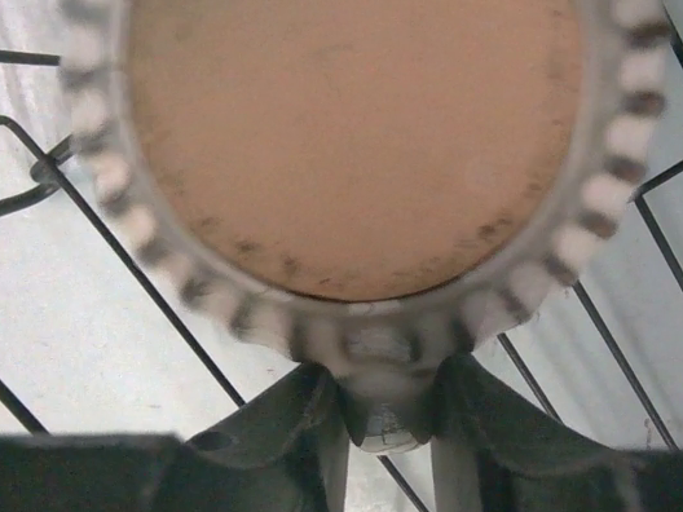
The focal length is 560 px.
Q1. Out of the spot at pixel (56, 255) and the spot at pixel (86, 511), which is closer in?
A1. The spot at pixel (86, 511)

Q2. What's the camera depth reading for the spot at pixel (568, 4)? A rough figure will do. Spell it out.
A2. Three inches

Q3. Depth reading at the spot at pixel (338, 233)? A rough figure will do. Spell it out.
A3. Four inches

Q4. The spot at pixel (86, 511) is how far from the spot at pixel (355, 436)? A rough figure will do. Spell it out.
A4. Four inches

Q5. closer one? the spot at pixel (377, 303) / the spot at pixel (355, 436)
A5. The spot at pixel (377, 303)

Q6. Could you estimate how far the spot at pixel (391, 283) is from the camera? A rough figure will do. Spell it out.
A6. Four inches

